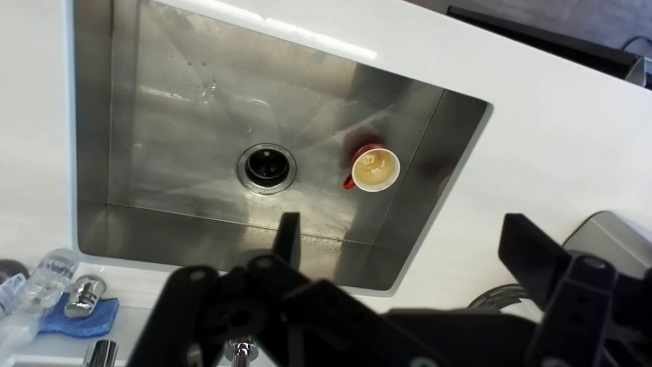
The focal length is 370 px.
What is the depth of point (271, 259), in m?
0.12
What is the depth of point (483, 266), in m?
0.72
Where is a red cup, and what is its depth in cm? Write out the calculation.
Location: (376, 168)
Endpoints: (352, 162), (398, 176)
Size in pixels = √((398 - 352)² + (176 - 162)²) = 48 px
Physical size ≈ 9.4 cm
Distance = focal length × physical size / size in pixels = 370 × 9.4 / 48 = 72.5 cm
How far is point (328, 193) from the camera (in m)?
0.79
